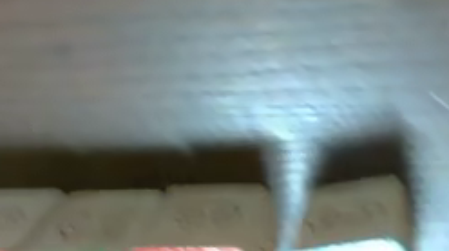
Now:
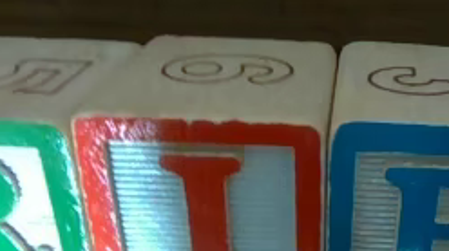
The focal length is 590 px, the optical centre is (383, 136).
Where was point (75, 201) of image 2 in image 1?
out of view
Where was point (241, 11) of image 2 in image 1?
[216, 169]
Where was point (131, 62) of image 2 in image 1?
[158, 208]
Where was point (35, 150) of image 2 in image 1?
out of view
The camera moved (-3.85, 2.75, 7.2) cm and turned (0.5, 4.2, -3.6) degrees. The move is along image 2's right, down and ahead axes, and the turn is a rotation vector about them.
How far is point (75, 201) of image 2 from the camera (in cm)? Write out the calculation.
Same point in image 1: out of view, so can't triangulate
Depth ≈ 7.3 cm
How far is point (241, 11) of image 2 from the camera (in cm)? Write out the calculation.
Same point in image 1: (216, 169)
Lens distortion: small
Without the rotation = (216, 169) rotated by (-0.5, -4.2, 3.6) degrees = (166, 163)
Parallax in y = 163 − 11 = 152 px
Pixels from centre = 163 − 136 = 27 px
Depth = (focal length × move down − pixels from centre × move ahead) / parallax = (590 × 2.75 − 27 × 7.2) / 152 = (1622.5 − 194.4) / 152 = 1428.1 / 152 = 9.4 cm
